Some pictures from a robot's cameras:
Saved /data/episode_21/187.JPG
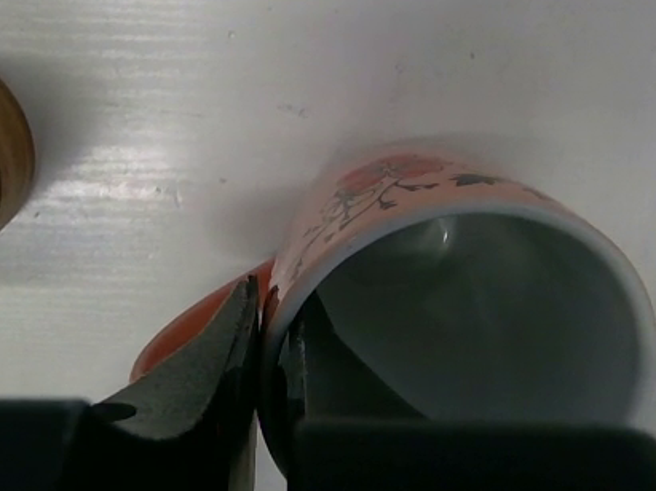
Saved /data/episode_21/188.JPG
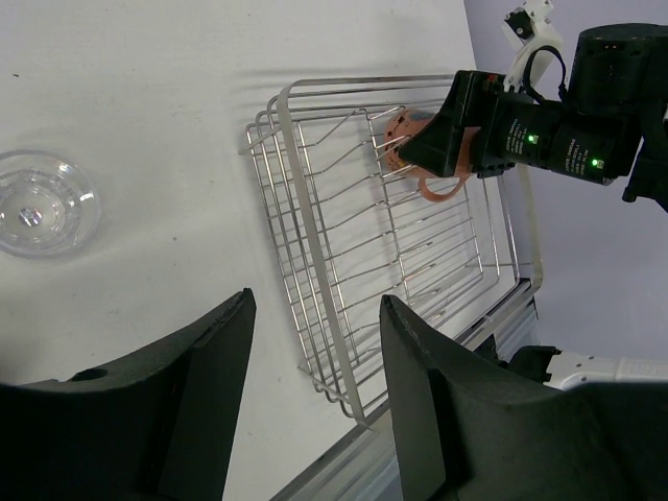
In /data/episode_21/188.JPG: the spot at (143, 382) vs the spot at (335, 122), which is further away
The spot at (335, 122).
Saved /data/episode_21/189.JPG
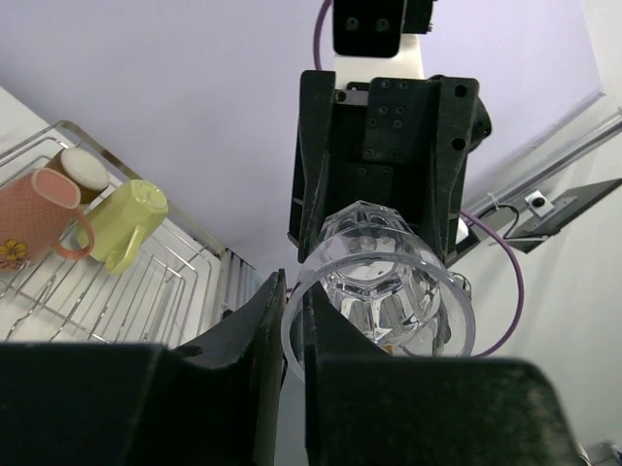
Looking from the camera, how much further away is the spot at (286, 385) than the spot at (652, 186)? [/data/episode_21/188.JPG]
About 12.3 centimeters.
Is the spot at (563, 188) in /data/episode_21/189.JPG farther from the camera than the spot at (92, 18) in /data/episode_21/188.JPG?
Yes.
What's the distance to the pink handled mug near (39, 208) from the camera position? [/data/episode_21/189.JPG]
About 38.2 centimeters.
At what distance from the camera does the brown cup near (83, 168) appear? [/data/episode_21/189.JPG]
About 48.4 centimeters.
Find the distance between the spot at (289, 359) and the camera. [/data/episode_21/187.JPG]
About 9.7 centimeters.
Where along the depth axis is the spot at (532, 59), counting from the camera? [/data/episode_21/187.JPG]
About 20.9 centimeters.
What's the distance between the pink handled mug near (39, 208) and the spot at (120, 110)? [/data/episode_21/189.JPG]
About 37.6 centimeters.
